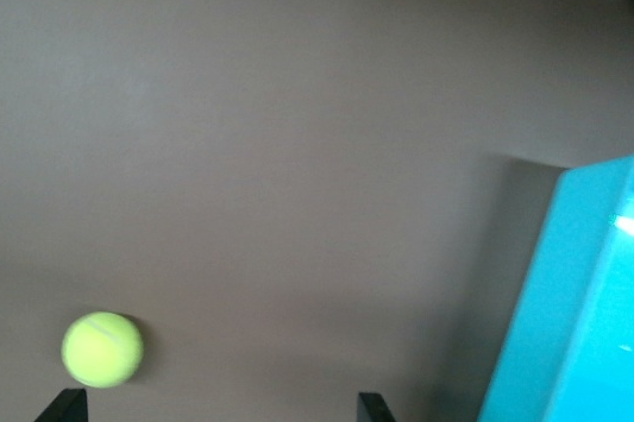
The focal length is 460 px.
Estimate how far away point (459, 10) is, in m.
0.414
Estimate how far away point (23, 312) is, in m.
0.456
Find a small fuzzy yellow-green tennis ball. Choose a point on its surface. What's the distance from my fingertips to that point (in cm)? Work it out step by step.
Where the fingertips would meet: pixel (226, 402), depth: about 16.4 cm
Small fuzzy yellow-green tennis ball: pixel (101, 351), depth: about 41.9 cm
Ahead = object depth - fingertip depth = 41.9 - 16.4 = 25.5 cm
Right of the fingertips: about -13.0 cm
Down from the fingertips: about 4.7 cm
Distance = sqrt(ahead^2 + right^2 + down^2) = sqrt(25.5^2 + (-13.0)^2 + 4.7^2) = 29.0 cm
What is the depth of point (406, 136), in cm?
42.7
